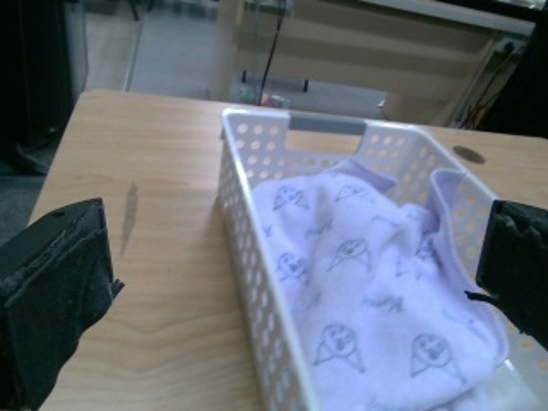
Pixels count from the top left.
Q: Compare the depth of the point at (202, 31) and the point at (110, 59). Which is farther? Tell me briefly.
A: The point at (202, 31) is further away.
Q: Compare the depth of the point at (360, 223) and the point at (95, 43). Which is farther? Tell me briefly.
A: The point at (95, 43) is further away.
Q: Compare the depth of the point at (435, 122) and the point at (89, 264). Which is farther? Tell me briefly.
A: The point at (435, 122) is further away.
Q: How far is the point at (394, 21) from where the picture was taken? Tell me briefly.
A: Depth: 1.55 meters.
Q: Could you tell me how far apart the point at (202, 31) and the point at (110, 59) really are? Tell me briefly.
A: ~1.07 meters
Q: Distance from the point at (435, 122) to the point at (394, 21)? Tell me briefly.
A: I get 0.67 meters.
